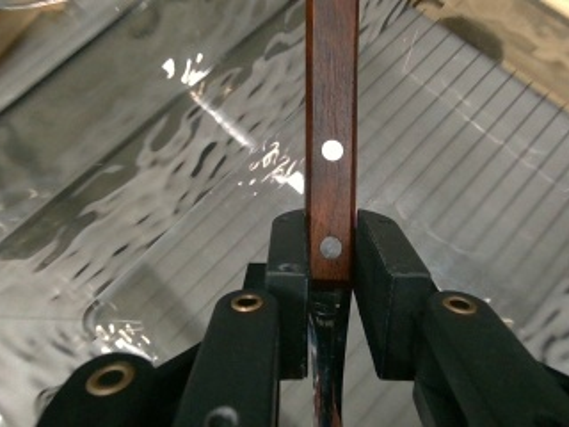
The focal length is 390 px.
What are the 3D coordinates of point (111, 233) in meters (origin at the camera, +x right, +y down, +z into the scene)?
(-0.071, 0.008, 0.159)

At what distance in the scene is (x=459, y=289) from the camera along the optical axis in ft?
0.573

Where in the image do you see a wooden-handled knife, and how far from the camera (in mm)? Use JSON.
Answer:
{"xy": [333, 116], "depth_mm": 86}

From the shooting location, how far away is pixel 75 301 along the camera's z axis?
181mm

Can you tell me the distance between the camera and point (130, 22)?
0.134 meters

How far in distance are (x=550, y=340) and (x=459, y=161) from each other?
89mm

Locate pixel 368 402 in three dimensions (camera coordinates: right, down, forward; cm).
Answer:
(3.6, 8.1, 16.4)

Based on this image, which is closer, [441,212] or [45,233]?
[45,233]

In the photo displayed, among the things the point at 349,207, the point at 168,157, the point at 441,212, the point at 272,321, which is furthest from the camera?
the point at 441,212

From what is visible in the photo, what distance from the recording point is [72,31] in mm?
225

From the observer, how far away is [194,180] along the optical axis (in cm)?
17.5

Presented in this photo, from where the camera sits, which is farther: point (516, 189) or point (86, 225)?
point (516, 189)

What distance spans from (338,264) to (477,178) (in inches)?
5.32

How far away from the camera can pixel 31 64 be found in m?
0.220

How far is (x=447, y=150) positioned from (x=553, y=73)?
0.067 meters

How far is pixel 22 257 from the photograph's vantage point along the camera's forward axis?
124 mm

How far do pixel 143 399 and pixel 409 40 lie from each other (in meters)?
0.219

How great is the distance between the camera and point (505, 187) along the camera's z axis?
18.7 cm
